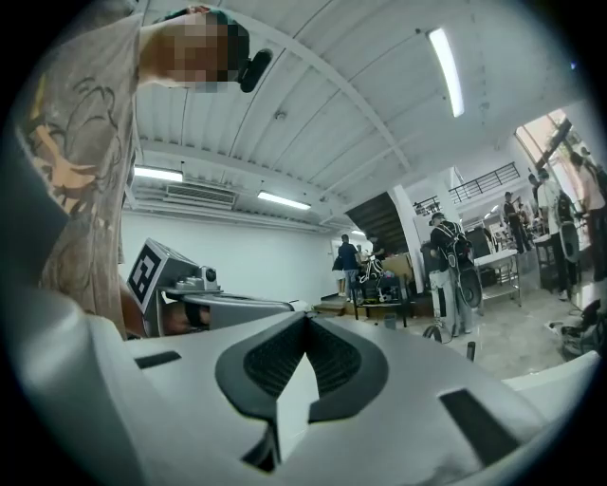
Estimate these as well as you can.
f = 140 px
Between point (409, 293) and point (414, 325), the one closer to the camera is point (414, 325).
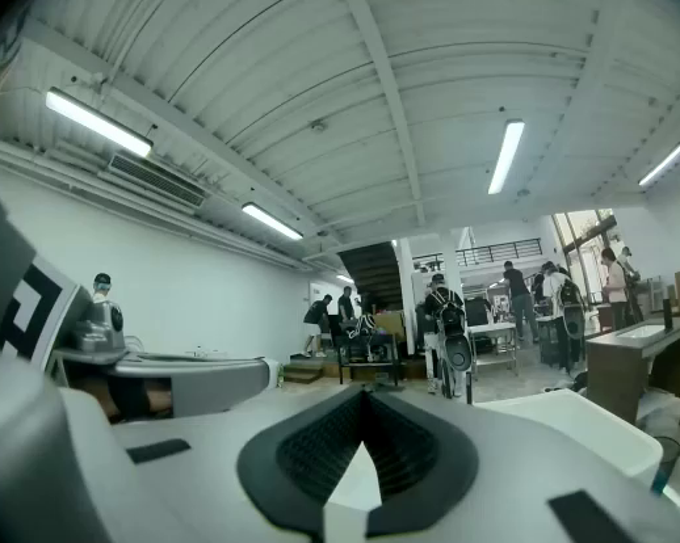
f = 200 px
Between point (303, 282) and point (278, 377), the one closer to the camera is point (278, 377).
